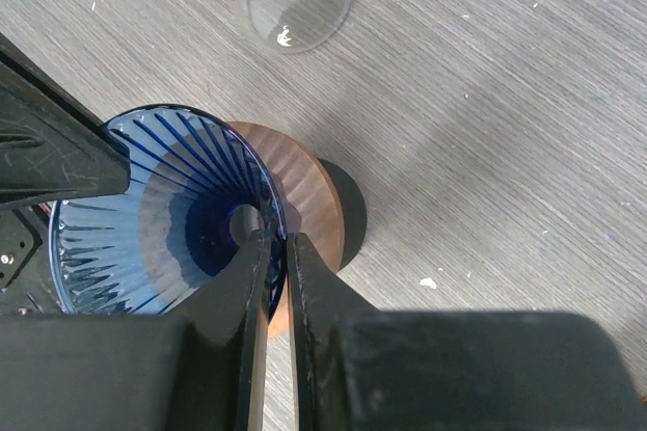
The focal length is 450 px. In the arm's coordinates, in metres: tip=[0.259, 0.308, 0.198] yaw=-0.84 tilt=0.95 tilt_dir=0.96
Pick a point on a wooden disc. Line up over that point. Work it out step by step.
Wooden disc: at (312, 201)
Spot straight below the gripper: (358, 221)
Offset right in the picture ~ 0.000 m
Offset up in the picture ~ 0.013 m
Picture right, in the arm's axes = (cos(yaw), sin(yaw)) = (cos(-0.84), sin(-0.84)) = (0.667, -0.745)
Picture up, in the arm's axes = (-sin(yaw), cos(yaw)) = (0.745, 0.667)
Move = offset right * picture right + offset up * picture up = 0.000 * (0.667, -0.745) + 0.013 * (0.745, 0.667) = (0.010, 0.009) m
Goal = tip + move = (0.259, 0.308) + (0.010, 0.009) = (0.269, 0.317) m
Length of the move = sqrt(0.010**2 + 0.009**2) = 0.013 m
Lined up already (within 0.02 m)? 0.013 < 0.02, so yes
